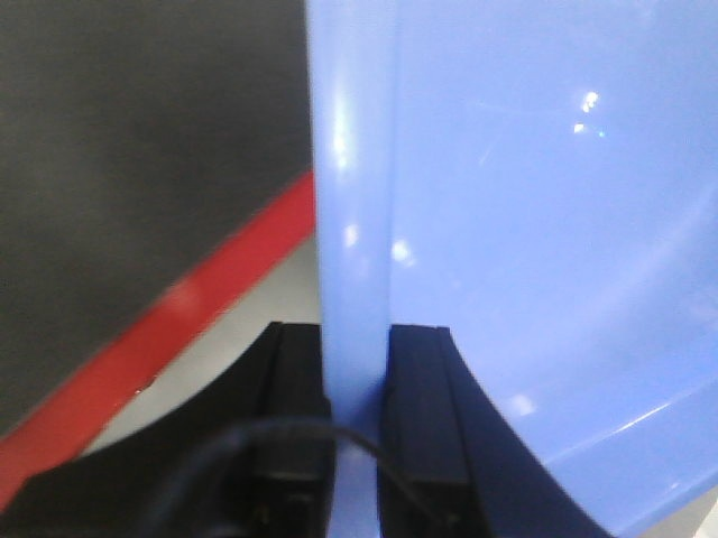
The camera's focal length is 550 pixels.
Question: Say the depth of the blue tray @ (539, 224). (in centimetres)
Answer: It's 19.8 cm away.

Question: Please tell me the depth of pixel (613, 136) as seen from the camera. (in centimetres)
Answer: Close to 18.4 cm.

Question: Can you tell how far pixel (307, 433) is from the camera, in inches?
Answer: 3.2 in or so.

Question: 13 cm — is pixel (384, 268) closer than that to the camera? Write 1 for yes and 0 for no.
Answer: 1

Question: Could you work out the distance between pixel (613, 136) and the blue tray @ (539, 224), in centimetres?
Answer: It's about 3.7 cm.

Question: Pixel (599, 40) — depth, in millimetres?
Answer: Looks like 171 mm.

